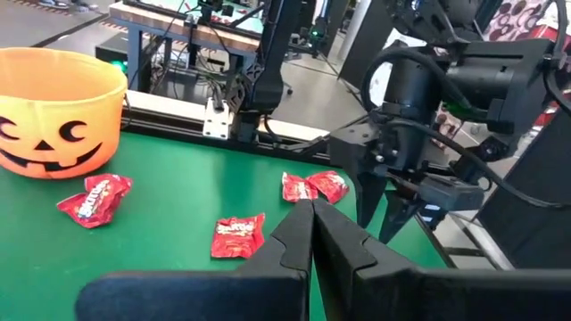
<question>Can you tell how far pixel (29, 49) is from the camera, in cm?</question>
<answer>41.1cm</answer>
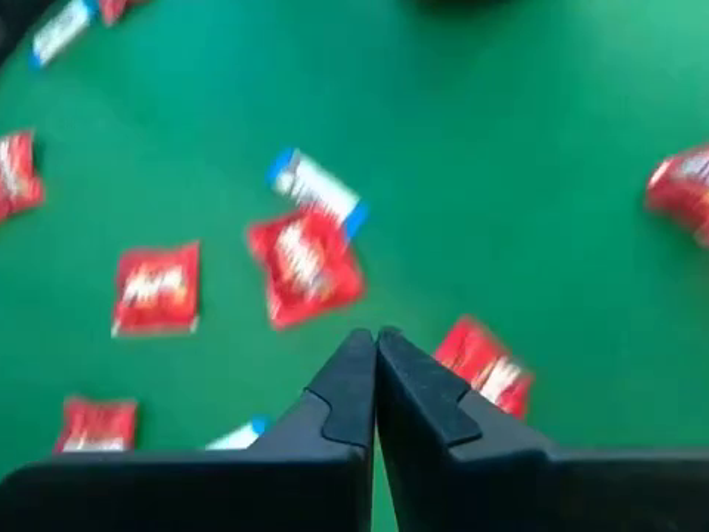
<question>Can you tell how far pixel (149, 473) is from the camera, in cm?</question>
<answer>3.4cm</answer>
